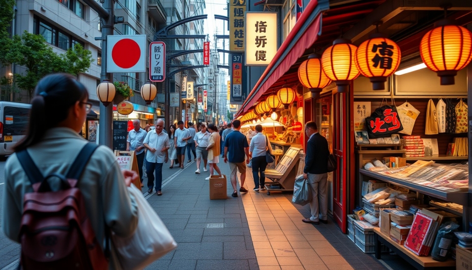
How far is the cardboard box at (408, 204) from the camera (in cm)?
505.1
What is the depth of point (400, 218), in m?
4.61
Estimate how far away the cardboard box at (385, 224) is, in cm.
487.5
